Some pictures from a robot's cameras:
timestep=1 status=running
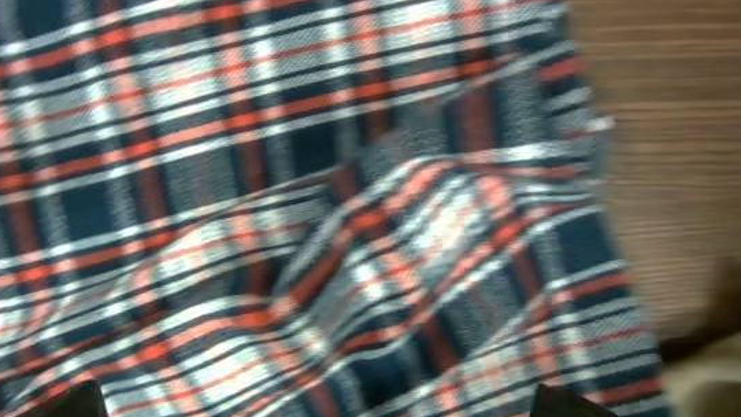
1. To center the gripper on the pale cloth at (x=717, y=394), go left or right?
right
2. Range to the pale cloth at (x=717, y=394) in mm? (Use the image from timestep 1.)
165 mm
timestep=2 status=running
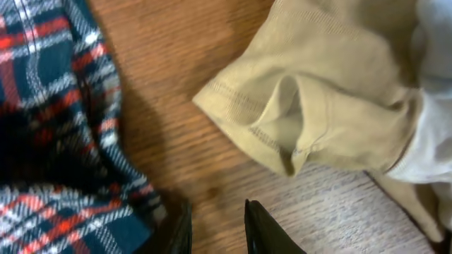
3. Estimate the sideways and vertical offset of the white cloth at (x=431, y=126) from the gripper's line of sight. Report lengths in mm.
right 86 mm, up 32 mm
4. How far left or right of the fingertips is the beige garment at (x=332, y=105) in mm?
right 41 mm
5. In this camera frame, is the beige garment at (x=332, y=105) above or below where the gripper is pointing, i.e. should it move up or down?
up
